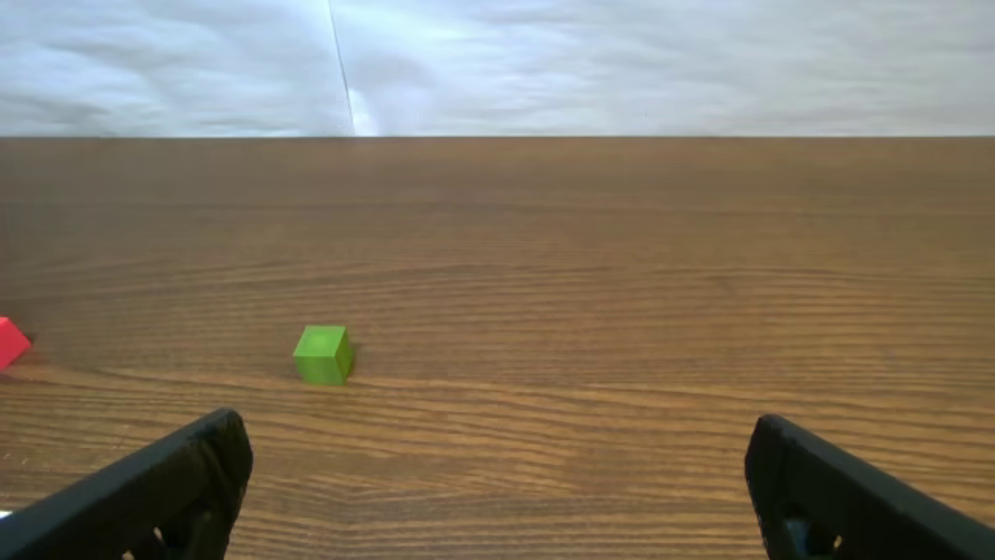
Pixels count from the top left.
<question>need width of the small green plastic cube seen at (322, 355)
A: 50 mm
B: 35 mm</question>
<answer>B</answer>
